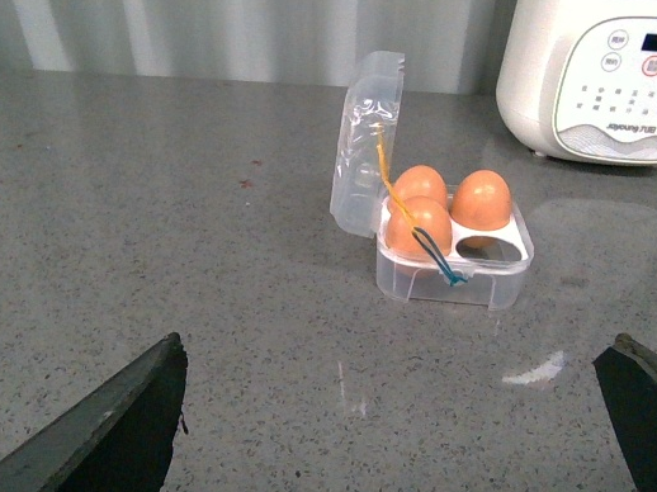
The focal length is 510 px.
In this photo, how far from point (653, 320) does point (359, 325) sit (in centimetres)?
19.4

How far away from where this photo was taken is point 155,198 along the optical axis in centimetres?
43.9

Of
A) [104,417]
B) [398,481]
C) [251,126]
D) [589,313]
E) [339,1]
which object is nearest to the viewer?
[104,417]

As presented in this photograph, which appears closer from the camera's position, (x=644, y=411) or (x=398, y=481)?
(x=644, y=411)

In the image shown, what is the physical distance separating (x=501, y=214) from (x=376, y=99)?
0.383 feet

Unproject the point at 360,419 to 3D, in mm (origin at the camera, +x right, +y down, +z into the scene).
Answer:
(16, 86, 252)

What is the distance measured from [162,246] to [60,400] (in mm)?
143

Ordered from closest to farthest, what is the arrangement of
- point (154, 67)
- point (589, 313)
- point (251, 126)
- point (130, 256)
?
point (589, 313), point (130, 256), point (251, 126), point (154, 67)

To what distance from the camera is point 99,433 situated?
2.83 inches

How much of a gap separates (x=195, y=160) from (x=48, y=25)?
1.373 feet

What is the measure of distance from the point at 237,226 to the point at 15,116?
377 mm

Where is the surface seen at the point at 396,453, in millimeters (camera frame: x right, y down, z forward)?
(32, 97, 236)

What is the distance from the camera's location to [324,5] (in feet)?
2.289

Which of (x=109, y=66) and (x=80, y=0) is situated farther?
(x=109, y=66)

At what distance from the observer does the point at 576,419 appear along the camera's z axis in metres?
0.254

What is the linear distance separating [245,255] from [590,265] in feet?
0.845

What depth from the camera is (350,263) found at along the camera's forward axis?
365mm

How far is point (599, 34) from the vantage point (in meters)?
0.438

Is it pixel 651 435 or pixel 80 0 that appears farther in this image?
pixel 80 0

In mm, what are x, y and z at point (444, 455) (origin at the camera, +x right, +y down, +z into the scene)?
(55, 99, 236)

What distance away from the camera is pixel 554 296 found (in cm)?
34.0

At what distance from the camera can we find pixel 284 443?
0.785 feet

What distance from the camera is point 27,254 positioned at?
1.193 feet
